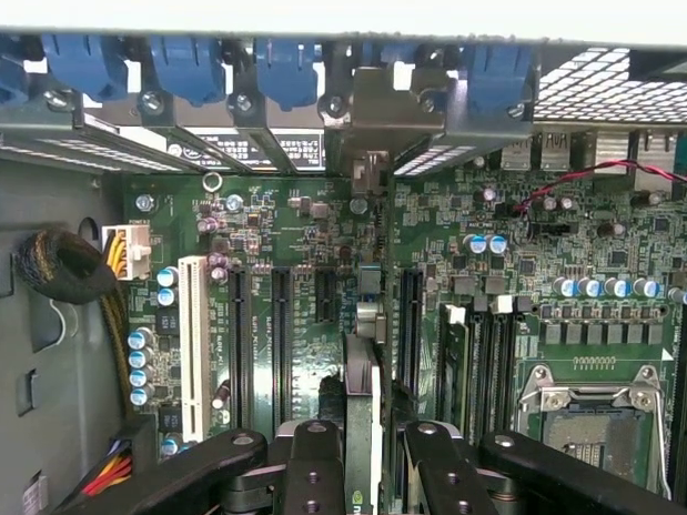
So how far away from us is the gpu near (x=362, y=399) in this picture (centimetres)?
14 centimetres
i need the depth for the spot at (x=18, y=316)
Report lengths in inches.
6 inches
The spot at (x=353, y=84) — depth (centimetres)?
10 centimetres
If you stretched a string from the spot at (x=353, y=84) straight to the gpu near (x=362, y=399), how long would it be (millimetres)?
93 millimetres
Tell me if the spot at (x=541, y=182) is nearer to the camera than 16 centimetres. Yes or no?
no
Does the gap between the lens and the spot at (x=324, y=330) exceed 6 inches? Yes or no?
yes
